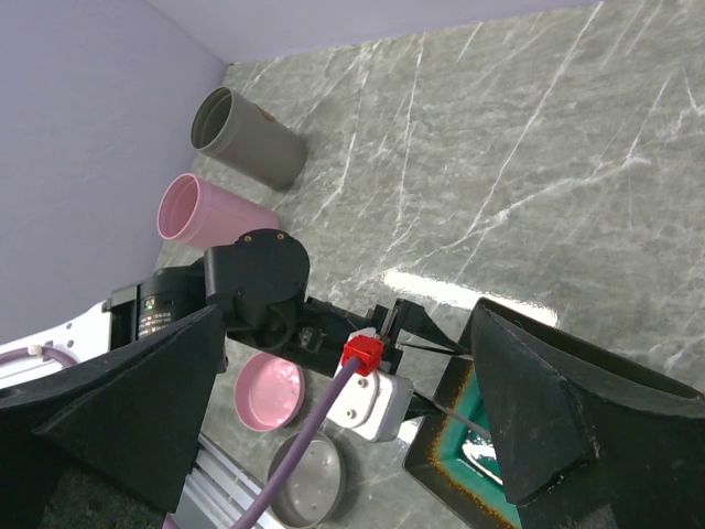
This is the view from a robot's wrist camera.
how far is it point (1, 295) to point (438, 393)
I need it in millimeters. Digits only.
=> 807
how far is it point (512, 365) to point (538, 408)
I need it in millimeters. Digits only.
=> 16
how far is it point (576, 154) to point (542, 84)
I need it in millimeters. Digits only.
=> 107
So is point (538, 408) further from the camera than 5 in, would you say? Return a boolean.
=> False
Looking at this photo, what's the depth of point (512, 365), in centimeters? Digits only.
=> 10.7
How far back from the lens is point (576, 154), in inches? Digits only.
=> 18.4
